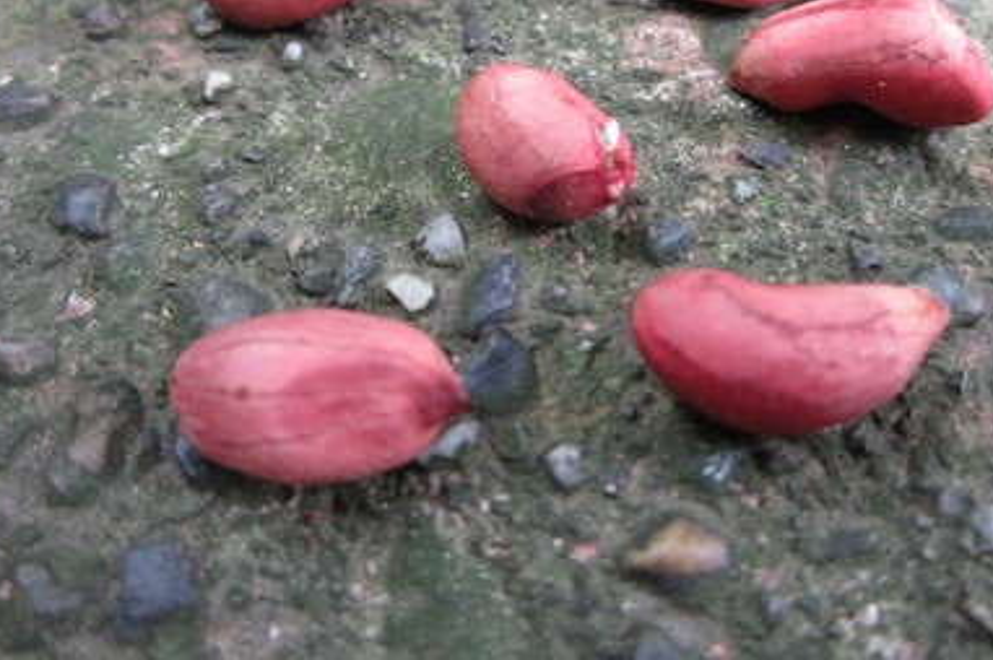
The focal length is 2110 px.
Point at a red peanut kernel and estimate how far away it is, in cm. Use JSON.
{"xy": [783, 346], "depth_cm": 10.8}
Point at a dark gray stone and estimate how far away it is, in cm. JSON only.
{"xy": [154, 585], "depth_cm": 11.0}
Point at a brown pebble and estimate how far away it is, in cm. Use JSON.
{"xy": [679, 552], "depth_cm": 11.0}
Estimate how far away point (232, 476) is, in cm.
11.4
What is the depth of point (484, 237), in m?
0.13
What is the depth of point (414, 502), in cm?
11.3
